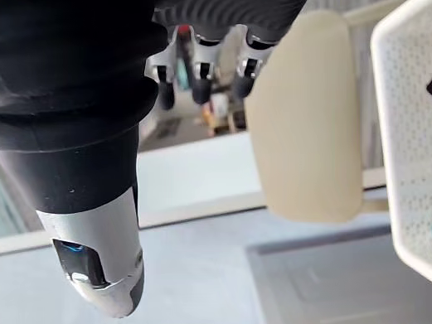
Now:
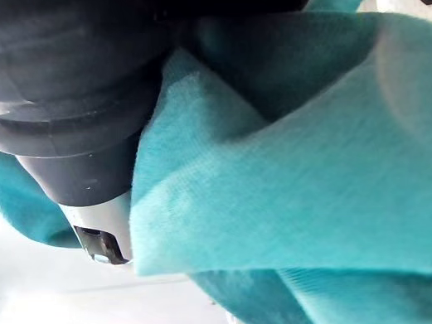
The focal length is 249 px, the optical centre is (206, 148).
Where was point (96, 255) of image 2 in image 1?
on the gripper
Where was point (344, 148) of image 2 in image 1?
out of view
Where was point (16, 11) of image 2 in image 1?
on the gripper
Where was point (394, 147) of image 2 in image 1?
out of view
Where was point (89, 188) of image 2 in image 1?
on the gripper
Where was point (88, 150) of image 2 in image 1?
on the gripper
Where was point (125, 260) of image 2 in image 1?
on the gripper
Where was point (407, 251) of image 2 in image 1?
out of view
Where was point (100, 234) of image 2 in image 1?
on the gripper
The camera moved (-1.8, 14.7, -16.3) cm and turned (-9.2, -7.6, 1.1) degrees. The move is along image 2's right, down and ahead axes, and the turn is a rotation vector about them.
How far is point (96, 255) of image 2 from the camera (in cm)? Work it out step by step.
Match in image 1: it moves with the camera, so can't triangulate
Depth ≈ 8.0 cm
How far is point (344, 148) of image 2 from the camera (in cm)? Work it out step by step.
Match in image 1: out of view, so can't triangulate
Depth ≈ 4.5 cm
